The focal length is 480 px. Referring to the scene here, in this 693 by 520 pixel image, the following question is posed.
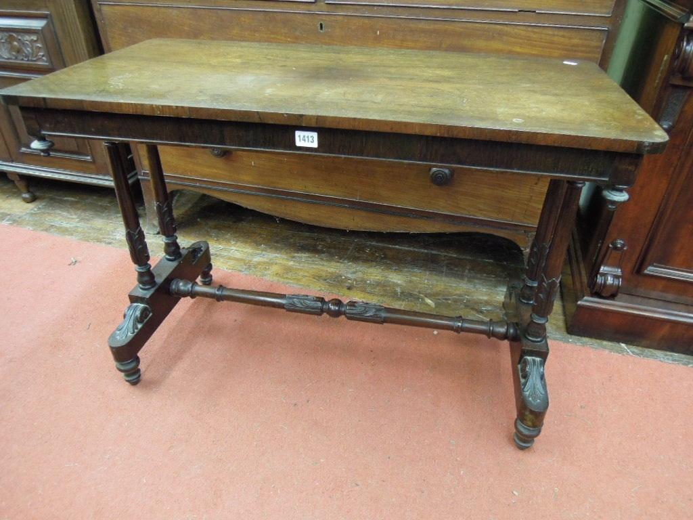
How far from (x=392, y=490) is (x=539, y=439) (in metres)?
0.45

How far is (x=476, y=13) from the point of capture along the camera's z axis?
147 cm

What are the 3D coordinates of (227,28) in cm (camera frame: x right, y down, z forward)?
(-42, -81, 168)

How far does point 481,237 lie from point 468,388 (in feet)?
3.27

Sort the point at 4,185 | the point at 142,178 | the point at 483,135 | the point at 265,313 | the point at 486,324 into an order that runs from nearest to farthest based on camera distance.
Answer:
the point at 483,135
the point at 486,324
the point at 265,313
the point at 142,178
the point at 4,185

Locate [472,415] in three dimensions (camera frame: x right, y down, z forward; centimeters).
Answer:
(36, 45, 138)

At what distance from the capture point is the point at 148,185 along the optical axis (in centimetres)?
210

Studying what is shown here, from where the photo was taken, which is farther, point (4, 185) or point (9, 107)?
point (4, 185)

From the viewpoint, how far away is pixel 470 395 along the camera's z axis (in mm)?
1444

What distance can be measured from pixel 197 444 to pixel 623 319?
4.56 feet

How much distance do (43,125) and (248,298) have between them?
2.48 feet

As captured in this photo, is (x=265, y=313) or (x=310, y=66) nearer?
(x=310, y=66)

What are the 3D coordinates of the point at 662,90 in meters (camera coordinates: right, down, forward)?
(0.85, -0.46, 1.29)

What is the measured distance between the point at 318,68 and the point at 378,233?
3.66ft

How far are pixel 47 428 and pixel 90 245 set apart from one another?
3.37 ft

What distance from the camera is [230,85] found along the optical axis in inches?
44.8

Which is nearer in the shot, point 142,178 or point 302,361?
point 302,361

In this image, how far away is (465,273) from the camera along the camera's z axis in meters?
2.01

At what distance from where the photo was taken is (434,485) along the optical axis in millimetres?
1196

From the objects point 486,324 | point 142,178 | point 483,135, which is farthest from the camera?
point 142,178

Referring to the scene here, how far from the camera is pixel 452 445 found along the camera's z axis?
1298 millimetres

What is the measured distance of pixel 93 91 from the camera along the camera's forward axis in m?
1.10

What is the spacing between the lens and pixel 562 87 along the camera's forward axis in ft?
3.75
